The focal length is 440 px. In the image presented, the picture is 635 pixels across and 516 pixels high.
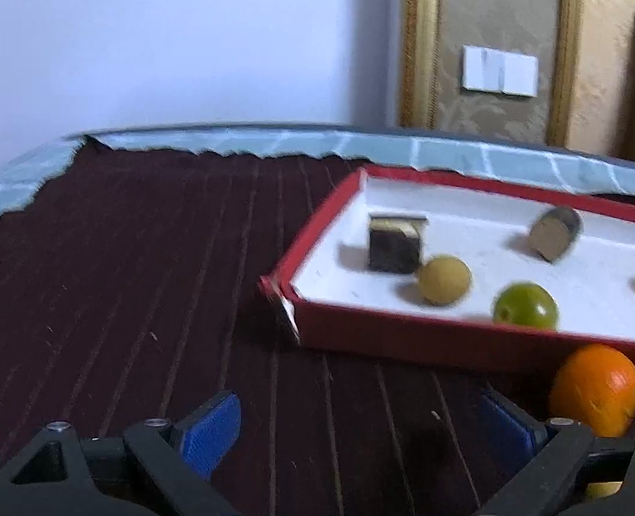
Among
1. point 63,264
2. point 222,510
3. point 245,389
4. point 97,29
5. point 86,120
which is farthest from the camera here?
point 86,120

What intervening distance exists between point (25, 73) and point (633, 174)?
1.20 m

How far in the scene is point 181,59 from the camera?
33.43 inches

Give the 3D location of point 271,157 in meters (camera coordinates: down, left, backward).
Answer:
(-0.114, 0.053, -0.498)

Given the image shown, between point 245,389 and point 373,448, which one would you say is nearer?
point 373,448

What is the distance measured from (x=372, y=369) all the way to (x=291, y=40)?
0.82m

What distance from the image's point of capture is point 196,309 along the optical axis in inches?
9.77

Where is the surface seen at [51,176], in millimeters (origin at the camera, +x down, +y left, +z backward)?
(-110, 345, -498)

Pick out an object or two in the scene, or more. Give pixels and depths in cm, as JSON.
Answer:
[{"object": "red tray", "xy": [482, 353], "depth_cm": 18.6}]

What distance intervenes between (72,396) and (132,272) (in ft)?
0.38

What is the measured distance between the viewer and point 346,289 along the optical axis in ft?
0.84

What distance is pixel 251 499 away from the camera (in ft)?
0.47

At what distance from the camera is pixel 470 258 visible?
0.946 ft

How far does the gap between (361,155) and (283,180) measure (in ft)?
0.43

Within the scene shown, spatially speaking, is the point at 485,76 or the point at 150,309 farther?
the point at 485,76

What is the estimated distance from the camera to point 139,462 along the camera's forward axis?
7.8cm

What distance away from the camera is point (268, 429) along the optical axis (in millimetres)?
174

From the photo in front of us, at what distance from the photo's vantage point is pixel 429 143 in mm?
559
